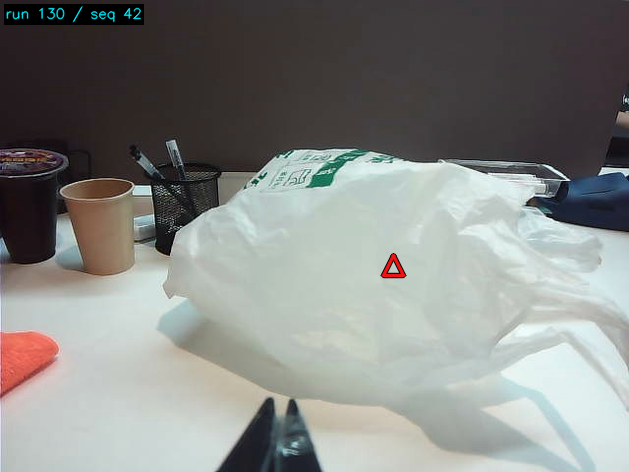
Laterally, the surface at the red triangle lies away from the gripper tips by 5.7 cm to the right.
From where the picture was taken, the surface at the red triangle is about 31.5 cm away.
